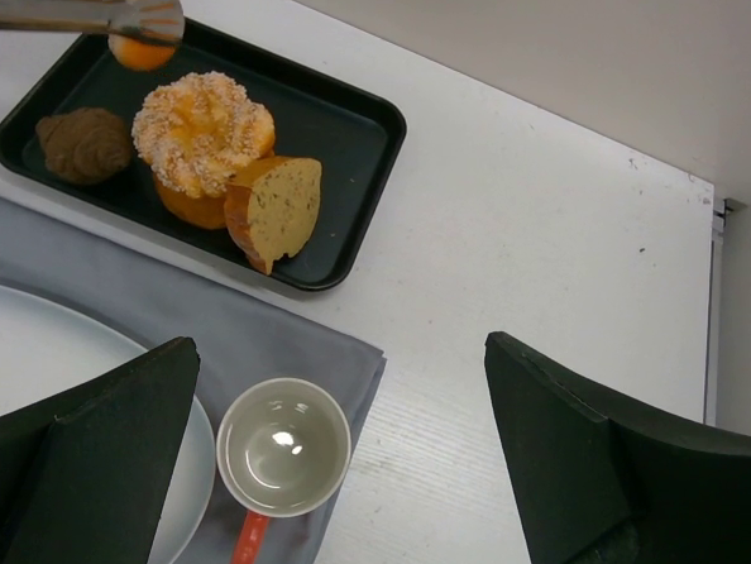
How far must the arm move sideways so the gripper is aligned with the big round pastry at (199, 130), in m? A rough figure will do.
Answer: I'd say 0.13m left.
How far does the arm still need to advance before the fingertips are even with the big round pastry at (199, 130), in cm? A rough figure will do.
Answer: About 29cm along the axis.
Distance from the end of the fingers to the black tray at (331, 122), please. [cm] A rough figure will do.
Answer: The gap is 44cm.
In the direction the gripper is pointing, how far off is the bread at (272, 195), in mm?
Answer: 227mm more.
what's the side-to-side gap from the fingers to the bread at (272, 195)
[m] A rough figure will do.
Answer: Just about 0.06m left.
